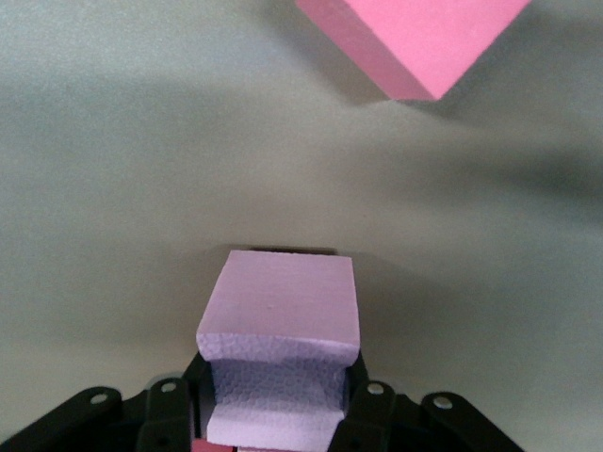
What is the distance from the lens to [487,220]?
0.622 ft

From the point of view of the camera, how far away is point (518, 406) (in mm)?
232

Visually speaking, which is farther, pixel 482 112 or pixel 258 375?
pixel 482 112

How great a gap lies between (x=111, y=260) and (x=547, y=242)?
233mm

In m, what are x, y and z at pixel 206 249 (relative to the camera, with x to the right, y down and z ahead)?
(-0.051, 0.010, 0.191)

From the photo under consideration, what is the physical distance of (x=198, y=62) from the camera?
162 millimetres

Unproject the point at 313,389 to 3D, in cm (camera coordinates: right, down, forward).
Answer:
(0.3, 6.0, 13.6)

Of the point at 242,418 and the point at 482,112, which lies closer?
the point at 242,418

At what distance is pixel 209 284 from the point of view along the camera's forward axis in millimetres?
198

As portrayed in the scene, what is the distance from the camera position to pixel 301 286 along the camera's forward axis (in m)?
0.15

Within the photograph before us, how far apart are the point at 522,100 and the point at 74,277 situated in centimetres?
24.3

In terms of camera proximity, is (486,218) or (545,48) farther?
(486,218)

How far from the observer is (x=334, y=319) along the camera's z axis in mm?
137

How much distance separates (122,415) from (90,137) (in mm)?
127

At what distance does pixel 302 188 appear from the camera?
0.18 m

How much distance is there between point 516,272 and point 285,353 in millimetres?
144

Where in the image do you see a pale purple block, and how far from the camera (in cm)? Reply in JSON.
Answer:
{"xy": [282, 325], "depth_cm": 13.2}

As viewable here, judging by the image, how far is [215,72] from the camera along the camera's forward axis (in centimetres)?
16.3
